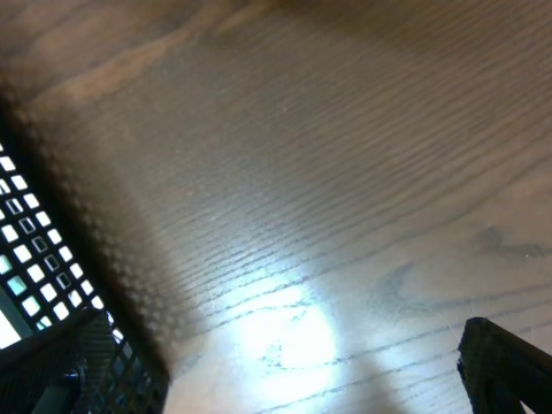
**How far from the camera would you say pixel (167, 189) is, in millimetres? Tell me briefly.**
The z-distance from the camera to pixel (167, 189) is 240 millimetres.

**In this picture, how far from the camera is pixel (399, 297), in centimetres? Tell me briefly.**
The distance from the camera to pixel (399, 297) is 25.2 centimetres.

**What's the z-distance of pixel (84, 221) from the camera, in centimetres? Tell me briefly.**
Looking through the camera, pixel (84, 221) is about 24.7 centimetres away.

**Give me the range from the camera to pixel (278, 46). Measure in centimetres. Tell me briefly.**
Looking through the camera, pixel (278, 46) is about 21.6 centimetres away.

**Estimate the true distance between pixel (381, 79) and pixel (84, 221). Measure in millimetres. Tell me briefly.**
Measured in 3D, the distance from pixel (381, 79) to pixel (84, 221) is 208 millimetres.

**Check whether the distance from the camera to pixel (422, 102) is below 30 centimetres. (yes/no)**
Yes.

